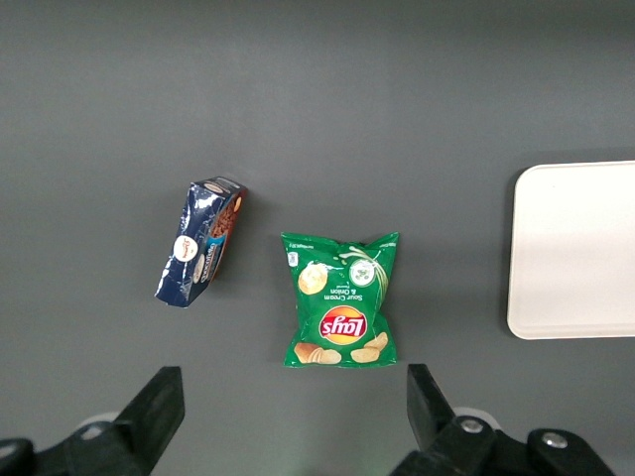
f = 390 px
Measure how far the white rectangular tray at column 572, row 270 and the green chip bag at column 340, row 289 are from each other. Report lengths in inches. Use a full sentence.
The real-world distance between the white rectangular tray at column 572, row 270 and the green chip bag at column 340, row 289 is approximately 13.9 in.

